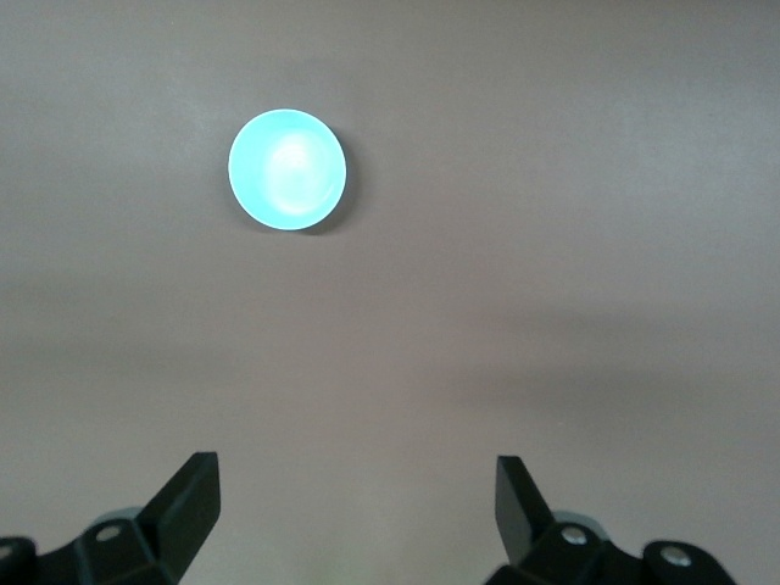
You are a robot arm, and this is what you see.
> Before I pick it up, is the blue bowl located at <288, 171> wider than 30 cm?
No.
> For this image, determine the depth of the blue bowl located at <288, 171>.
About 19.9 in.
